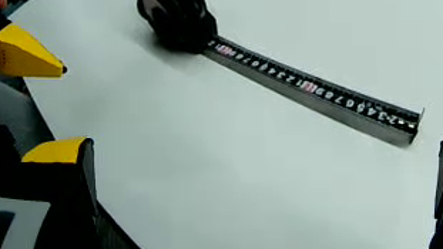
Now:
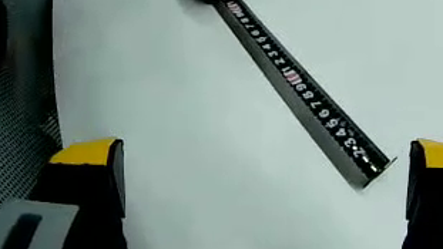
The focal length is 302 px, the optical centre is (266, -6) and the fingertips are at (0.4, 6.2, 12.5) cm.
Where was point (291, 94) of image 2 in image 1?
[314, 100]
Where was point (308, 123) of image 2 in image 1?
[338, 115]
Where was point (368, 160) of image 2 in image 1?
[403, 121]
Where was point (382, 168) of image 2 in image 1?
[417, 122]
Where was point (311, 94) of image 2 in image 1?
[331, 94]
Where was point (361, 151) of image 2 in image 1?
[394, 118]
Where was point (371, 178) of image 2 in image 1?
[413, 133]
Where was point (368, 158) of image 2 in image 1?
[403, 120]
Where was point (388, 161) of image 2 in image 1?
[418, 115]
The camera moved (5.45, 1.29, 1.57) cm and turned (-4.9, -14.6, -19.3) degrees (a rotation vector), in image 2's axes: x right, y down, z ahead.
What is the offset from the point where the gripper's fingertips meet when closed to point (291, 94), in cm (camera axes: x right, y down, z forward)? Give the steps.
Match in image 1: (314, 100)
Lens distortion: small
Without the rotation = (314, 100) rotated by (4.9, 14.6, 19.3) degrees = (358, 101)
Disparity in x = 358 - 291 = 67 px
Pixels from centre = 358 - 266 = 92 px
Depth = (focal length * move right - pixels from centre * move ahead) / disparity = (302 * 5.45 - 92 * 1.57) / 67 = (1645.9 - 144.44) / 67 = 1501.46 / 67 = 22.4 cm
Right of the camera ≈ 1.9 cm
Down from the camera ≈ 7.8 cm
Offset = (right, down, depth) - fingertips = (1.9, 7.8, 22.4) - (0.4, 6.2, 12.5) = (1.5, 1.6, 9.9) cm
Between the fingers? no
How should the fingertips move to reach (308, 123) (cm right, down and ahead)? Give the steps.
Match in image 1: (338, 115)
Lens distortion: noticeable, but triangulation still works here
Without the rotation = (338, 115) rotated by (4.9, 14.6, 19.3) degrees = (377, 125)
Disparity in x = 377 - 308 = 69 px
Pixels from centre = 377 - 266 = 111 px
Depth = (focal length * move right - pixels from centre * move ahead) / disparity = (302 * 5.45 - 111 * 1.57) / 69 = (1645.9 - 174.27) / 69 = 1471.63 / 69 = 21.3 cm
Right of the camera ≈ 3.2 cm
Down from the camera ≈ 9.8 cm
Offset = (right, down, depth) - fingertips = (3.2, 9.8, 21.3) - (0.4, 6.2, 12.5) = (2.8, 3.6, 8.8) cm
Between the fingers? no
